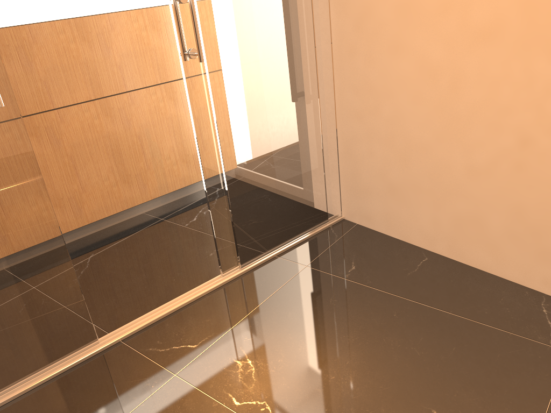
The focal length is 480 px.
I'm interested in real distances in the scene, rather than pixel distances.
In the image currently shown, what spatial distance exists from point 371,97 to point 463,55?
604 millimetres

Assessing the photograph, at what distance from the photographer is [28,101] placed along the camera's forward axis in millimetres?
2948

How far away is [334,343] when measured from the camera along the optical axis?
7.15 feet

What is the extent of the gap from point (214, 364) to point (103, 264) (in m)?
1.29

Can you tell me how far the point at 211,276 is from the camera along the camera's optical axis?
2.80m

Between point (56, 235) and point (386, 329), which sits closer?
point (56, 235)

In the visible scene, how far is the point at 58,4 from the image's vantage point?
2.92 meters

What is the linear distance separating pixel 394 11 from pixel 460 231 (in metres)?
1.20

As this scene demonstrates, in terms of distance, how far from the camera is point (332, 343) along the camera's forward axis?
2178mm

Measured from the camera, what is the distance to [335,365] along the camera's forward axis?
205 cm

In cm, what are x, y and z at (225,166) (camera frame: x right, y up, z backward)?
(-26, 21, -251)

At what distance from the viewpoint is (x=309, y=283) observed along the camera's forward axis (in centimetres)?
263

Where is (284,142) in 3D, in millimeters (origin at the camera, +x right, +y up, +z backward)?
(54, 367, -2743)

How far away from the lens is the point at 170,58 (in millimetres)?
3481

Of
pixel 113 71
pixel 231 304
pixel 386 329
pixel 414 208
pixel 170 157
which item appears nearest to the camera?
pixel 386 329

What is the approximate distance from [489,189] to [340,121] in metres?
0.99

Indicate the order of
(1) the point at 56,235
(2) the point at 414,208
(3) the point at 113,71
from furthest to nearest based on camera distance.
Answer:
(3) the point at 113,71 → (2) the point at 414,208 → (1) the point at 56,235

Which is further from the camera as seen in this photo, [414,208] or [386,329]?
[414,208]

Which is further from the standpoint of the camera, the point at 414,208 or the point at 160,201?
the point at 160,201

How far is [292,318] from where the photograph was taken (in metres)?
2.37

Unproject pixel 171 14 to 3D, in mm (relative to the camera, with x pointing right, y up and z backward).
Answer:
(-466, 866, -2149)

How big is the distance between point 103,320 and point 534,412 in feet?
6.64

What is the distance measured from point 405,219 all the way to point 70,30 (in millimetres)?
2385
